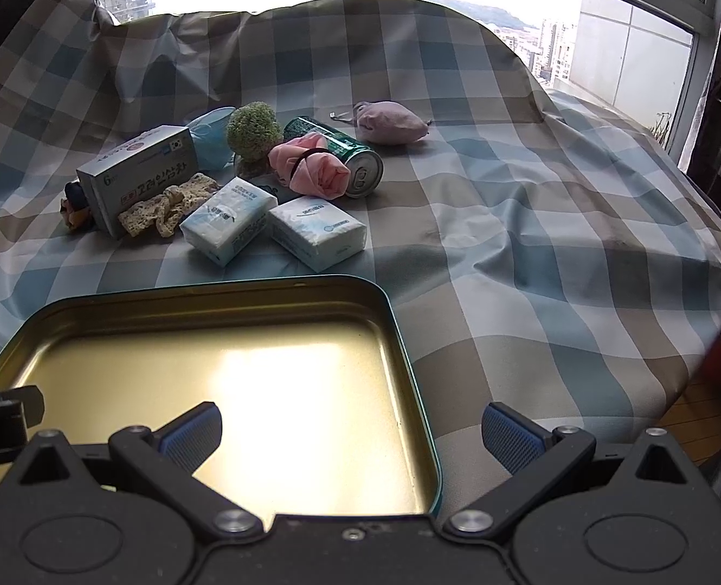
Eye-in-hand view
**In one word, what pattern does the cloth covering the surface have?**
Checkered

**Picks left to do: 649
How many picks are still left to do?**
There are 649 picks left to do.

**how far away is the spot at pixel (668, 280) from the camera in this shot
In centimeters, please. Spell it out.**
Thirty-six centimetres

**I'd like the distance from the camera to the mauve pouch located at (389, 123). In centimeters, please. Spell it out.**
Forty-nine centimetres

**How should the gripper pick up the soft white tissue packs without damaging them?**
Close the jaws gently on opposite sides of a pack so it isn't crushed.

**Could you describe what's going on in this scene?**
A black two-fingered gripper hovers over a shiny gold-coloured tray on a cloth-covered surface. Behind the tray is a cluster of small items, including a box, a can, white packs and a fuzzy green ball. Windows at the back look out over city buildings.

